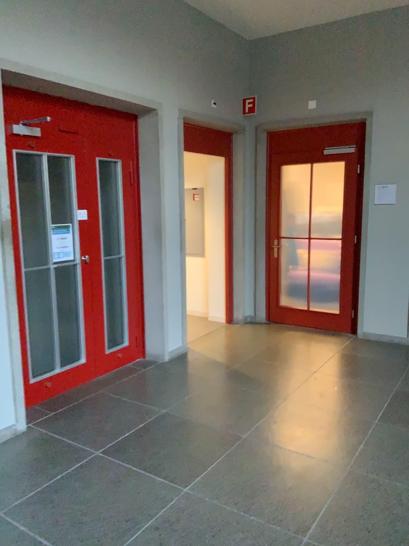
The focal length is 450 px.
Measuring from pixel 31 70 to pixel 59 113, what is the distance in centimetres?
54

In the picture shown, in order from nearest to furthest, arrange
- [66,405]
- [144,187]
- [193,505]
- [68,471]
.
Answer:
1. [193,505]
2. [68,471]
3. [66,405]
4. [144,187]

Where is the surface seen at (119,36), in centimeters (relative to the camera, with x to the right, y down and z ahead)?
(-69, -188, 370)

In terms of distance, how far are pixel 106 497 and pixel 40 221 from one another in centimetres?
204

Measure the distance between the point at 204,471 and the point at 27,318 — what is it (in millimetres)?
1731

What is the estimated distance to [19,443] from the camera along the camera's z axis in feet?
9.68

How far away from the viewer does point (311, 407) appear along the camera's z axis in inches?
136

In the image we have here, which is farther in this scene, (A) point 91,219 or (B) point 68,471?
(A) point 91,219

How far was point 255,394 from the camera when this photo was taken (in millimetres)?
3691

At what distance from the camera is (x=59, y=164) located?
3604 millimetres

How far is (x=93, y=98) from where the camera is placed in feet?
11.8

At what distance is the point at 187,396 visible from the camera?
3.66 metres

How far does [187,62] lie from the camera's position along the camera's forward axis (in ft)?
15.0

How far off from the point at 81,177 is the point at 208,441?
232 cm

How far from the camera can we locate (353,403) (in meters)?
3.51

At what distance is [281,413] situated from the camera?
3.35 metres

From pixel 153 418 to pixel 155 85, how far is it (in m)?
2.88

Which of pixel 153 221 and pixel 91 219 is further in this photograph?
pixel 153 221

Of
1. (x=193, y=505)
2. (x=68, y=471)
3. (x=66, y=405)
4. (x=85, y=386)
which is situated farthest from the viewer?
(x=85, y=386)

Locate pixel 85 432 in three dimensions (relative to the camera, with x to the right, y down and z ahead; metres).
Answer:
(-0.80, 1.13, 3.08)

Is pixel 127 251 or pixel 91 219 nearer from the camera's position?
pixel 91 219

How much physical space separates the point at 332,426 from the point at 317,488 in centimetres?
73

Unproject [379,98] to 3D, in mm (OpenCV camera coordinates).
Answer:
(1847, -1775, 4777)
